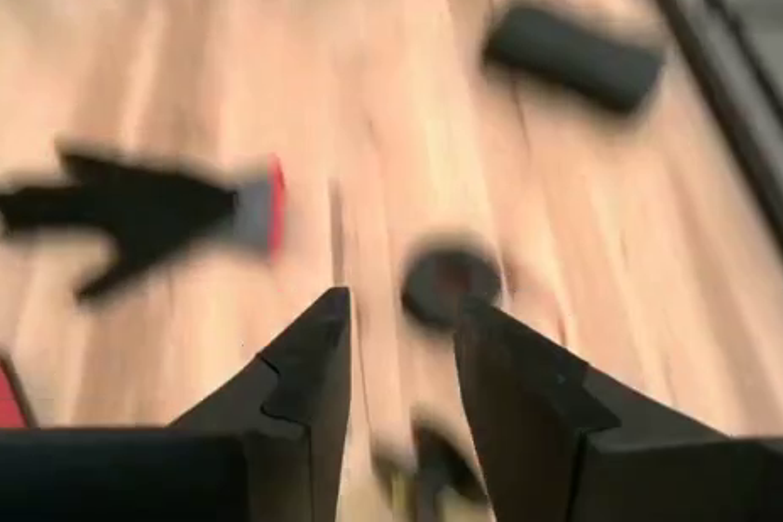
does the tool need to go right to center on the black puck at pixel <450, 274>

yep

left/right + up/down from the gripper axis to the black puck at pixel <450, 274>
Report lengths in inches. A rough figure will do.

2 in right; 4 in down

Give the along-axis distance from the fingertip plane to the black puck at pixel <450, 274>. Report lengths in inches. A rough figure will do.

around 10 in

